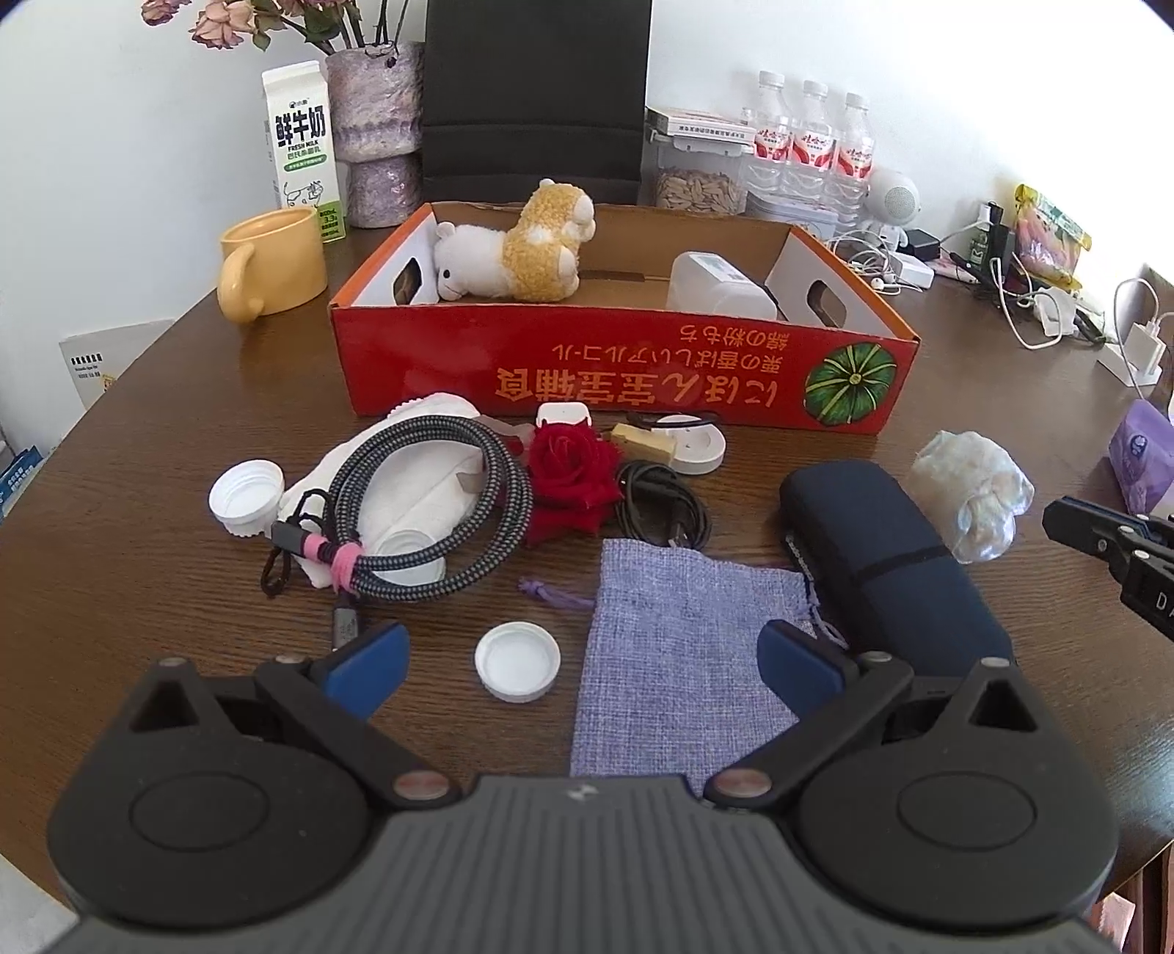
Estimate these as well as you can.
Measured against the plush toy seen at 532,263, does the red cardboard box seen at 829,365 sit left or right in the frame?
Right
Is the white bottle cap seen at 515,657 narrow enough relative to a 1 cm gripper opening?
No
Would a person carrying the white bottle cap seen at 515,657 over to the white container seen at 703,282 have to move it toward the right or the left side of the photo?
Right
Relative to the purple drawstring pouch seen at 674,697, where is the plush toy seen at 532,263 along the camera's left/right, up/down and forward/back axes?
6.9 cm to the left / 23.8 cm up / 19.7 cm forward
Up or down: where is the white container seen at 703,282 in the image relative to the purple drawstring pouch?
Up
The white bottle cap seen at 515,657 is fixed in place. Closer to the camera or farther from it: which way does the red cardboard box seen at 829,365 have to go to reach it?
Closer
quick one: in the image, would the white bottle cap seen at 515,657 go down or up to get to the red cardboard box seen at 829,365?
Up
